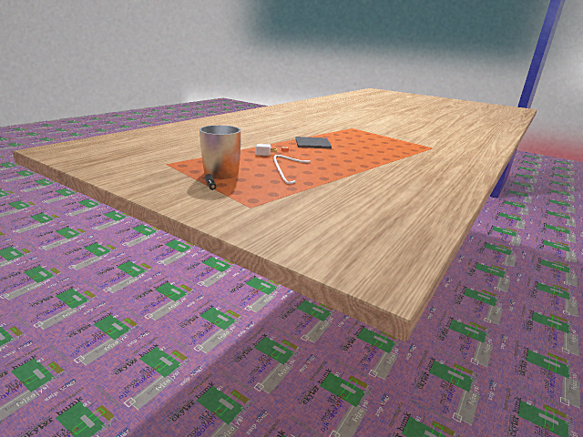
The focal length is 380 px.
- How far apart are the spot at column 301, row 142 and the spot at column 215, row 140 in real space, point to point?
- 0.35 metres.
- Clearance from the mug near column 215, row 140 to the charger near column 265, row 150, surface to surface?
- 0.08 metres.
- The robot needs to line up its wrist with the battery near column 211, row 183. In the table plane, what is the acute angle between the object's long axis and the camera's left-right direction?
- 69 deg.
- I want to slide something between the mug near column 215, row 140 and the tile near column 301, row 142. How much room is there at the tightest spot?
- 0.22 metres.
